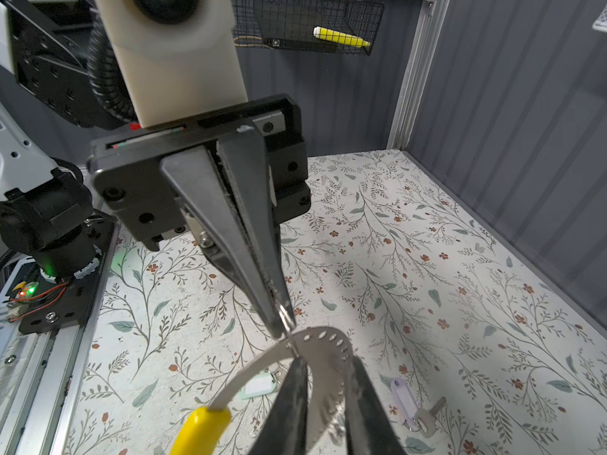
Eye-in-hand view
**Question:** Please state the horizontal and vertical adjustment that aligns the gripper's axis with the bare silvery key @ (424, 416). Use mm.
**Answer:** Right: 117mm, down: 256mm.

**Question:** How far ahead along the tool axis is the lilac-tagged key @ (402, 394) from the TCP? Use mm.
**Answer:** 145mm.

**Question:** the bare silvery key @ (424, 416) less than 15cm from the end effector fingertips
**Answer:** Nope.

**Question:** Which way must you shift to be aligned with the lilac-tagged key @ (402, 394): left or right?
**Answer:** Right.

